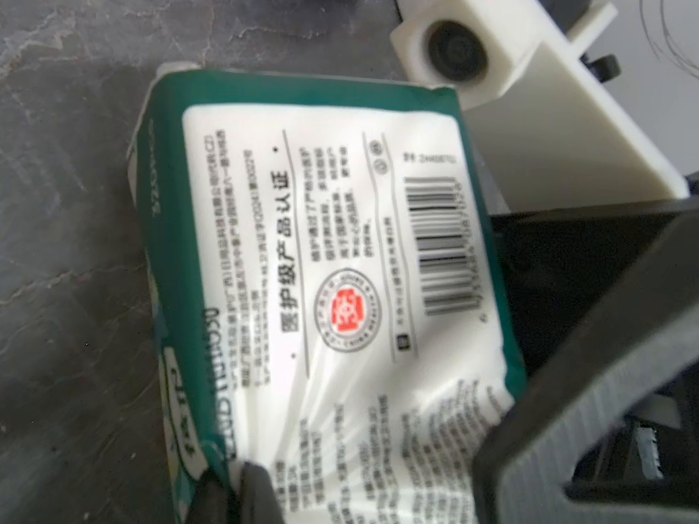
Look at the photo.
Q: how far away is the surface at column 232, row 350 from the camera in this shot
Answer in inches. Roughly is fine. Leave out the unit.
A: 4
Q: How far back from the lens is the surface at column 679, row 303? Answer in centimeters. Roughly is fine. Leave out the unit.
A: 11
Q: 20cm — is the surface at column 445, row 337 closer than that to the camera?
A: yes
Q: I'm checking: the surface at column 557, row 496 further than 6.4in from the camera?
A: no
